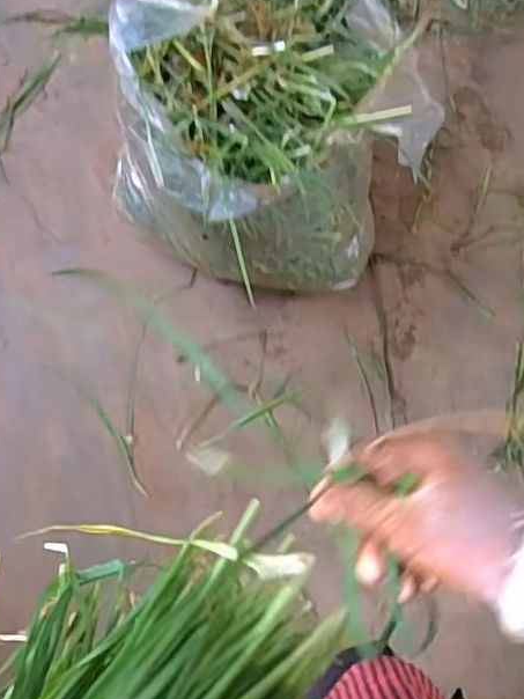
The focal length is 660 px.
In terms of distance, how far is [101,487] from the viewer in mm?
1237

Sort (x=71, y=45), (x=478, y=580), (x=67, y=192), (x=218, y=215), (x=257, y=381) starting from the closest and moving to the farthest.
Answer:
(x=478, y=580), (x=218, y=215), (x=257, y=381), (x=67, y=192), (x=71, y=45)

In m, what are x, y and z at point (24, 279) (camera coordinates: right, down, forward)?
(-0.499, -0.147, 1.372)

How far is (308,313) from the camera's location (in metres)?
1.359

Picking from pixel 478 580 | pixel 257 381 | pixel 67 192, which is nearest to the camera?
pixel 478 580

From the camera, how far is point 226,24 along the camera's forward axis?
1.088 m

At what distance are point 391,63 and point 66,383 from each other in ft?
2.750

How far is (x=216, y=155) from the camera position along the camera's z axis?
1.045m

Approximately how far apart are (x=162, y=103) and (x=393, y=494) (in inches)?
34.99

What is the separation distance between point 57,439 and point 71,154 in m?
0.676

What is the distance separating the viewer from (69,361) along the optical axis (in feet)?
4.261

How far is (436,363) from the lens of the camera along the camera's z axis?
51.76 inches

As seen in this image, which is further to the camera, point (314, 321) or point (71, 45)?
point (71, 45)

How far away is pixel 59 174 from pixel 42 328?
1.296ft

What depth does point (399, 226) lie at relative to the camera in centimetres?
143.2

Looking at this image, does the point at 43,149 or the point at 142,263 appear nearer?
the point at 142,263

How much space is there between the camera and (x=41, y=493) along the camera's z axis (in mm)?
1232

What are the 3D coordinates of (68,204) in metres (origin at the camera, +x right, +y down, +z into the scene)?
(-0.430, -0.323, 1.454)

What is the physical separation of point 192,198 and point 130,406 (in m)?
0.430

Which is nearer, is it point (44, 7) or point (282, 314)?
point (282, 314)

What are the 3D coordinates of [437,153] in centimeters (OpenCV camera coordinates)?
(39.4, -44.1, 150.7)

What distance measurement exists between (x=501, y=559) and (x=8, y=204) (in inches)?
54.59

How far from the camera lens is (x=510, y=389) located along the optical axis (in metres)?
1.296
